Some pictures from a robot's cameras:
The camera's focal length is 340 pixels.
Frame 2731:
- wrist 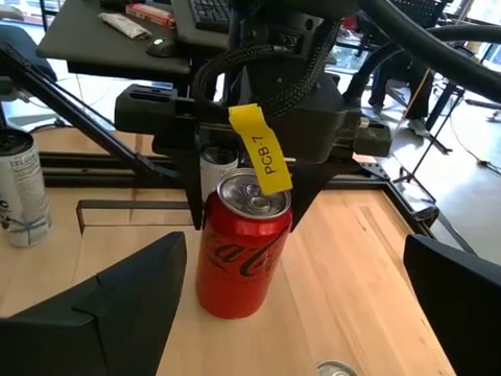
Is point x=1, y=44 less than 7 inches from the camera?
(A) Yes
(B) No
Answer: B
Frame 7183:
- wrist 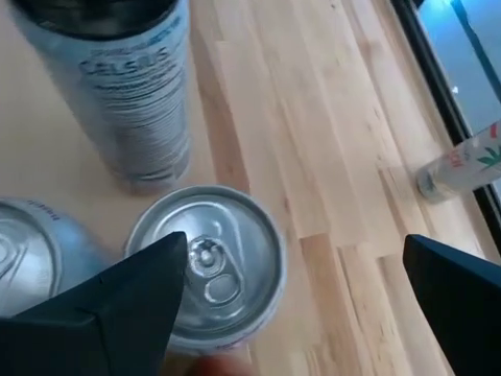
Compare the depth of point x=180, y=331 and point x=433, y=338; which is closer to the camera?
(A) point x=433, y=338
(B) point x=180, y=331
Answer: B
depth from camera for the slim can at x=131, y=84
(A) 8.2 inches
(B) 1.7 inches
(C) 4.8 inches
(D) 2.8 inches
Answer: C
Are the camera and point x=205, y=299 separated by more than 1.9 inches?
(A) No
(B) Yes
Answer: B
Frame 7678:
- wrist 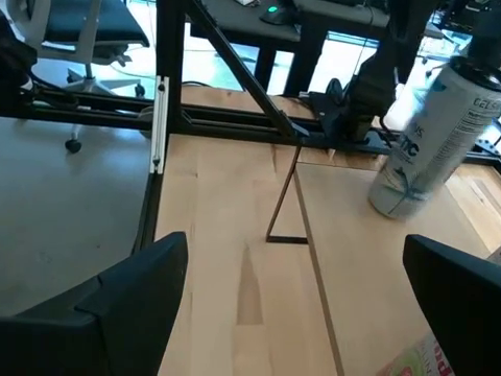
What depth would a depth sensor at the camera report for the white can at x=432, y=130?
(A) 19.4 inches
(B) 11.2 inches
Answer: B
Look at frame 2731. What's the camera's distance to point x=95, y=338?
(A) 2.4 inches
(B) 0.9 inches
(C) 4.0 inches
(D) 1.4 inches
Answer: A
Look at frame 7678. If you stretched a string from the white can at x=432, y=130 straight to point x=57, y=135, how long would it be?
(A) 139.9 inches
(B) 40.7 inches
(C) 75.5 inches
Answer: C
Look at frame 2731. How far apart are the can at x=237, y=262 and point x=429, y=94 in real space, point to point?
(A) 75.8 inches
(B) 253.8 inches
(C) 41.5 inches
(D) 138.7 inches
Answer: D
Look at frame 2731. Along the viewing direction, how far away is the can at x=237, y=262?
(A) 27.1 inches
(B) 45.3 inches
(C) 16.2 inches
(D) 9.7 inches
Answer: D
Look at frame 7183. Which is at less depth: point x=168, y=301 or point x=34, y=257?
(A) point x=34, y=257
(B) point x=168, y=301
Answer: B
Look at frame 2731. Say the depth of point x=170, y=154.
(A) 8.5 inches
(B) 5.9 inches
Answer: A
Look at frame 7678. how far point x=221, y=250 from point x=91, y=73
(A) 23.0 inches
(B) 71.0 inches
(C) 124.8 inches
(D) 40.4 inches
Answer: B
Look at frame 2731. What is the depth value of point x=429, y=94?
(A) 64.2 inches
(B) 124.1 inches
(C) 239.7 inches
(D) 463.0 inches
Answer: B
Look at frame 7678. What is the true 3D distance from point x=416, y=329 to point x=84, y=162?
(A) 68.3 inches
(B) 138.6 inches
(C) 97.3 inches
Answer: A
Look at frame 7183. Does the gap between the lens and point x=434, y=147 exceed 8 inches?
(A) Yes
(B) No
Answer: A
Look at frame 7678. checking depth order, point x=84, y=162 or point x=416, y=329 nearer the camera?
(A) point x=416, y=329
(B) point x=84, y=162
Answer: A
